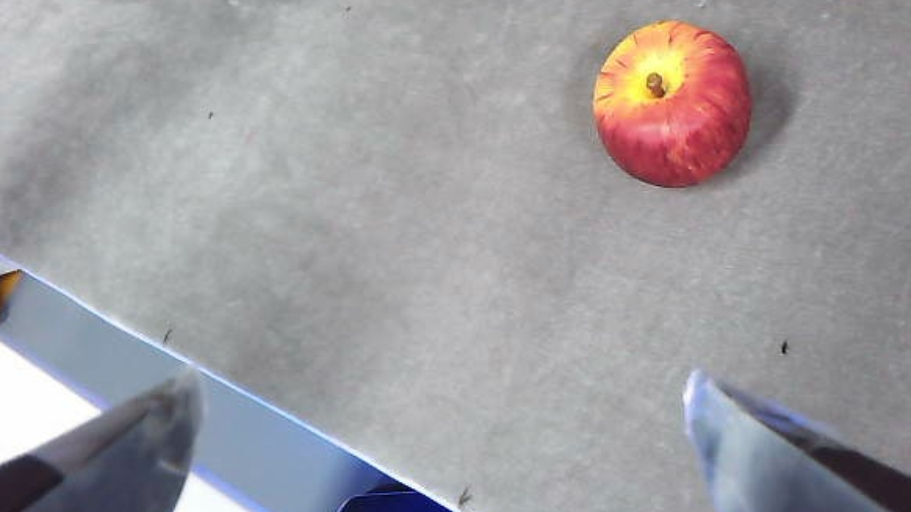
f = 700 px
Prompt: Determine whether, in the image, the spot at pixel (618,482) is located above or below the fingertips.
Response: In the image, the spot at pixel (618,482) is below the fingertips.

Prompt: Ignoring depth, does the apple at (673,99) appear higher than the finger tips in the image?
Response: Yep.

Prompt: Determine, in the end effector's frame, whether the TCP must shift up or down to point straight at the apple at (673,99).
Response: Move the gripper up.

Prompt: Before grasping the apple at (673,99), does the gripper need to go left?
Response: Nope

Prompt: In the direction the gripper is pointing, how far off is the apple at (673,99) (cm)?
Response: Close to 19.6 cm.

